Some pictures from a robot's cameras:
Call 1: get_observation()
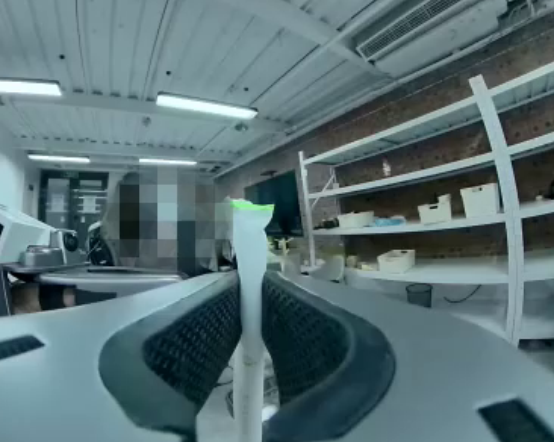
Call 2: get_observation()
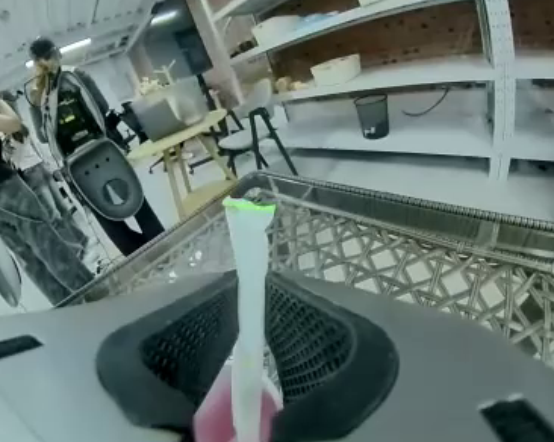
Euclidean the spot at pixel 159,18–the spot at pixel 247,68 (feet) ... 3.0
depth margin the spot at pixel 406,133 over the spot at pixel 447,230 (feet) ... 3.6
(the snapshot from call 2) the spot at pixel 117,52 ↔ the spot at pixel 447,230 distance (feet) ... 19.2
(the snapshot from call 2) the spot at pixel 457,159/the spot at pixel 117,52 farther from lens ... spot at pixel 117,52
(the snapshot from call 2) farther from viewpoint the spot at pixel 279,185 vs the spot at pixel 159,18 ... spot at pixel 159,18
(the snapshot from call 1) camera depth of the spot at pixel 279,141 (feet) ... 12.7
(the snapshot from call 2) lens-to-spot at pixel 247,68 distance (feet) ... 5.9
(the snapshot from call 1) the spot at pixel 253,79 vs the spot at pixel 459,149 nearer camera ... spot at pixel 459,149
